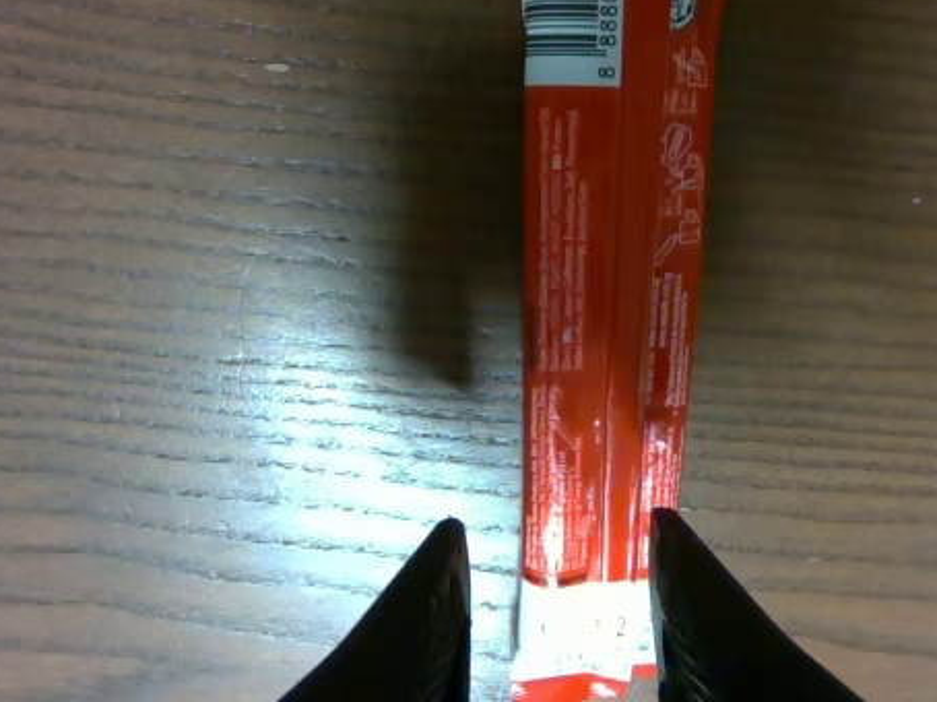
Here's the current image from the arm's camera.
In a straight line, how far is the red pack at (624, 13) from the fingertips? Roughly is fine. Estimated at 79 millimetres.
